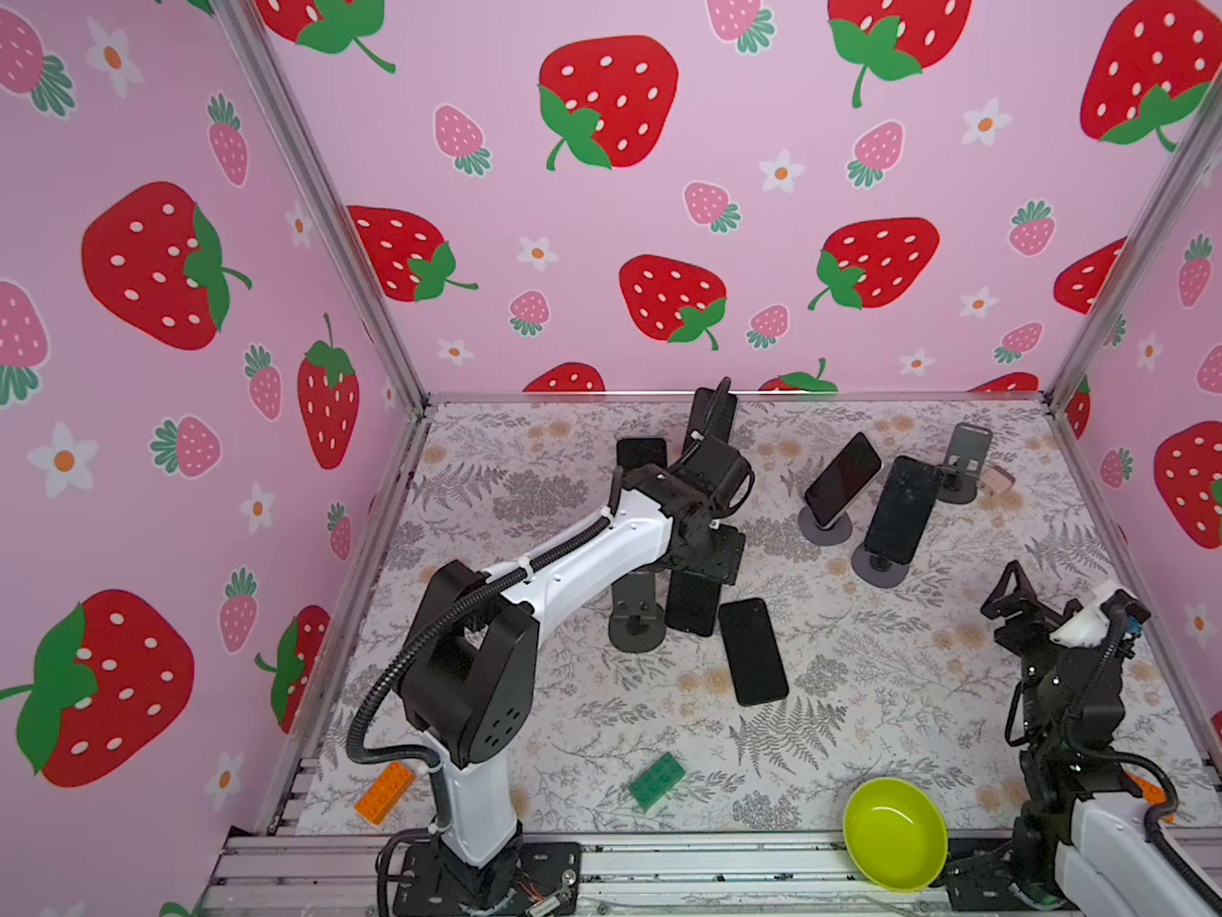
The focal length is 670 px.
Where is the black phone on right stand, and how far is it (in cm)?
(904, 505), 93.8 cm
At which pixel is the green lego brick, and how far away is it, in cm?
(648, 790), 80.8 cm
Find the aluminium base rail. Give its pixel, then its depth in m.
(543, 902), 0.721 m
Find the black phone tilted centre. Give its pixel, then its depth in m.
(856, 458), 0.972 m
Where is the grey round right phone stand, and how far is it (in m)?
(886, 573), 1.003 m
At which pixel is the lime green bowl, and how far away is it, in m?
(898, 838), 0.777 m
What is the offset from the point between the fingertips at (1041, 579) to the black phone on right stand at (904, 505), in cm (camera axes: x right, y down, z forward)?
-13.4, -8.3, 11.1
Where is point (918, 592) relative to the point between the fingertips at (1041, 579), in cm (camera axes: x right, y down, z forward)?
-9.9, 4.7, 16.0
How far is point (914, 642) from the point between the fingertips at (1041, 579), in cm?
19.6
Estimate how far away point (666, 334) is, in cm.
117.5
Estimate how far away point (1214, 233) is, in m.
0.907
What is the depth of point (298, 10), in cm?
79.3
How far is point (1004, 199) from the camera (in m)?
0.985
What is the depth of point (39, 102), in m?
0.561
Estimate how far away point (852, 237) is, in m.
1.037
